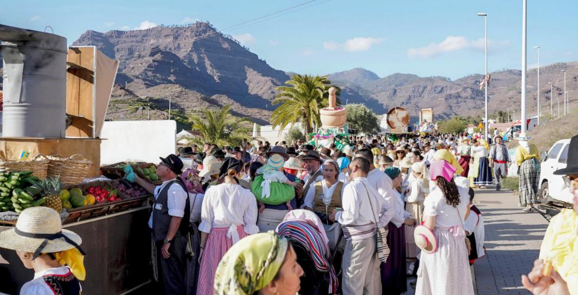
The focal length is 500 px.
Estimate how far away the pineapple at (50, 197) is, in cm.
502.3
